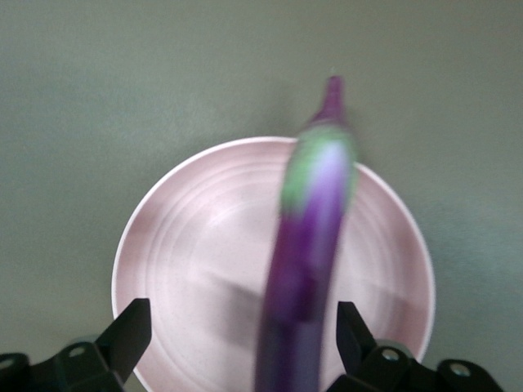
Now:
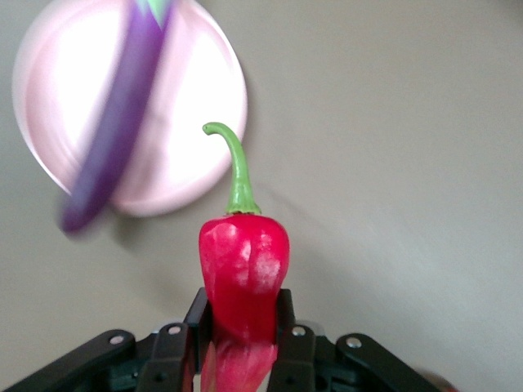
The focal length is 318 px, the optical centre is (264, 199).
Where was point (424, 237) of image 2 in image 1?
out of view
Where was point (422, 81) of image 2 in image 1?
out of view
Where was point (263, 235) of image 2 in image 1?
moved
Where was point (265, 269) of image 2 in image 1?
moved
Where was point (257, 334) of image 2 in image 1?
moved
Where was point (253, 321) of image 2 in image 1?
moved
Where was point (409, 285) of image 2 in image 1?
out of view
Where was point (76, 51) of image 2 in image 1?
[174, 241]
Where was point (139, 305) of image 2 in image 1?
out of view
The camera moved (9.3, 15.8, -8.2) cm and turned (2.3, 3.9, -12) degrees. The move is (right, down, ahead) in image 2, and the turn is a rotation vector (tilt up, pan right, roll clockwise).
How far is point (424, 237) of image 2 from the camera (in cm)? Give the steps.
Match in image 1: out of view, so can't triangulate
Depth: about 30.8 cm
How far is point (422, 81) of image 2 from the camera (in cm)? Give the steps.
Match in image 1: out of view, so can't triangulate
Depth: about 30.4 cm
